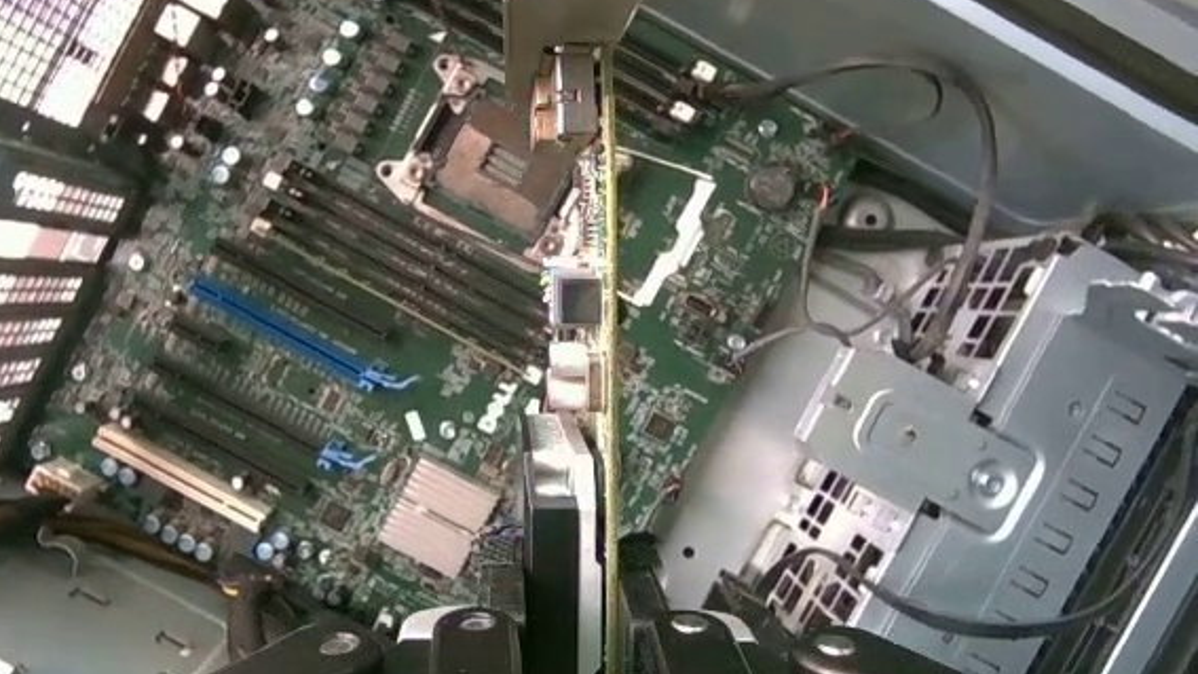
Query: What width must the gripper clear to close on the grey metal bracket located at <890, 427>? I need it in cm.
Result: About 4.8 centimetres, judging by the image.
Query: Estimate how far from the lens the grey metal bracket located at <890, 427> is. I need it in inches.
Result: I'd estimate 12.3 inches.
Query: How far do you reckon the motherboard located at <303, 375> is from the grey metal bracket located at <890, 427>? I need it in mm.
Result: It's about 253 millimetres.
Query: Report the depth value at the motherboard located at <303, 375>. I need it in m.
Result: Estimated at 0.389 metres.
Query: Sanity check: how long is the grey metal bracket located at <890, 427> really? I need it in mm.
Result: close to 89 millimetres
